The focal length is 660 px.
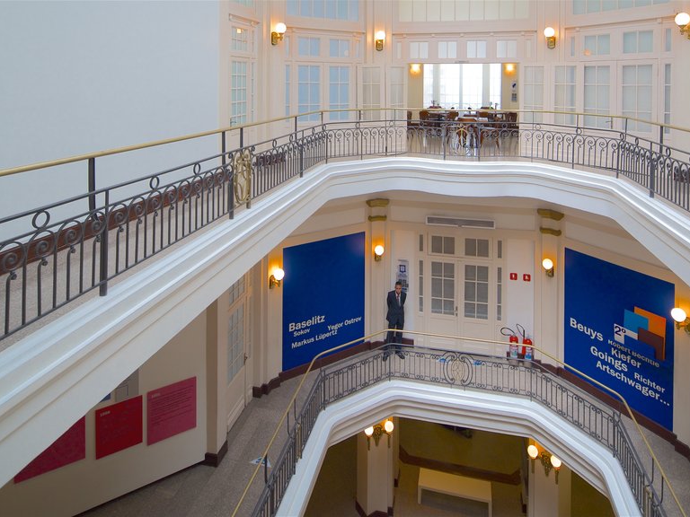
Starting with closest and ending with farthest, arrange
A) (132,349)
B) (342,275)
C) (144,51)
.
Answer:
(132,349), (144,51), (342,275)

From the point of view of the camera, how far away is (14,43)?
7.03 meters

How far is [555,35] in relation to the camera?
13.2 metres

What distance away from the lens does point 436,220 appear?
1411cm

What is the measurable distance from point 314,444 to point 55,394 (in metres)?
7.47

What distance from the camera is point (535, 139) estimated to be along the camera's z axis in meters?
13.2

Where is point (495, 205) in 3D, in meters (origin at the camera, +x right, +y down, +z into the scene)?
(3.12, -1.11, 13.67)

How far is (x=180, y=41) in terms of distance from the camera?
9291 millimetres

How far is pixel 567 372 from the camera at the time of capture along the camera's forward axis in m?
13.3

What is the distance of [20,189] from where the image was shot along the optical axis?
23.6 ft

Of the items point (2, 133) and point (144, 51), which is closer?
point (2, 133)

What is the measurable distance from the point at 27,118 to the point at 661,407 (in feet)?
34.2

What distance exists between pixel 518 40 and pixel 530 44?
0.88 feet

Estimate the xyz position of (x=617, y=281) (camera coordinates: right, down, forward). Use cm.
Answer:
(486, 41, 1172)

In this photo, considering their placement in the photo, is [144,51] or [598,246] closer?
[144,51]

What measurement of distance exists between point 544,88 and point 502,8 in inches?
82.7

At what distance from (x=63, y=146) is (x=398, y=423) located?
1116 cm

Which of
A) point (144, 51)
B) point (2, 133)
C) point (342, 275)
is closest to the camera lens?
point (2, 133)

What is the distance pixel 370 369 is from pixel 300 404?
158 centimetres

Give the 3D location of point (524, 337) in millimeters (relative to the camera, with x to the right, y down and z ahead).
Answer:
(3776, 1655, 13886)

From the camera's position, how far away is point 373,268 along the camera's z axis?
48.4 ft

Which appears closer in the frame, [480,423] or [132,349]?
[132,349]

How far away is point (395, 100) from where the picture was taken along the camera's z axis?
1461 cm
